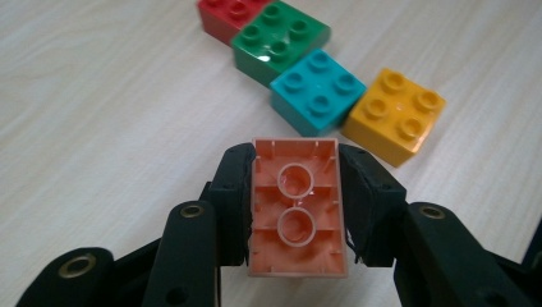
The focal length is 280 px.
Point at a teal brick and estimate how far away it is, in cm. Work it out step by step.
Pixel: (318, 90)
Edge pixels: (287, 121), (341, 67)
Size in the image = √((341 − 287)² + (121 − 67)²) = 76 px
Physical size ≈ 3.5 cm
Depth = focal length × physical size / size in the image = 280 × 3.5 / 76 = 12.9 cm
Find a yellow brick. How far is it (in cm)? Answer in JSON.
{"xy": [395, 115], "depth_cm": 11.9}
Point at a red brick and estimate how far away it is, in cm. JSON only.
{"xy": [226, 14], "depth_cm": 14.1}
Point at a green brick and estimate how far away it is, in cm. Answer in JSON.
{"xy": [279, 39], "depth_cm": 13.3}
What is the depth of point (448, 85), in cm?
14.6
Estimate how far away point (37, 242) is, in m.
0.122
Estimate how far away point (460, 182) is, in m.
0.127
